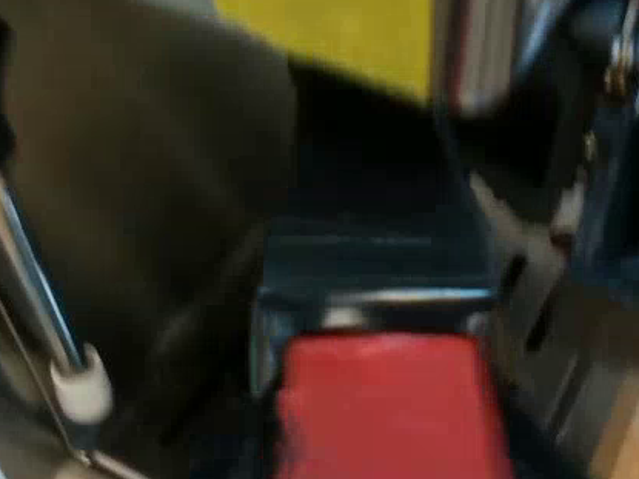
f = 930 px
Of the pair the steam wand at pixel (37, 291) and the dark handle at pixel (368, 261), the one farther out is the steam wand.
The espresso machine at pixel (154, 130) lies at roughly 24.0 cm from the camera.
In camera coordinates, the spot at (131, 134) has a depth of 23.2 cm.
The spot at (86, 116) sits 21.4 cm from the camera.
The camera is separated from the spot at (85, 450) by 25.7 cm.
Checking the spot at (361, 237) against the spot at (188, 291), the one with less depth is the spot at (361, 237).
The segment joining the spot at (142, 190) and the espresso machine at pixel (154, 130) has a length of 1.6 cm.
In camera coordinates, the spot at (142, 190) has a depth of 24.4 cm.
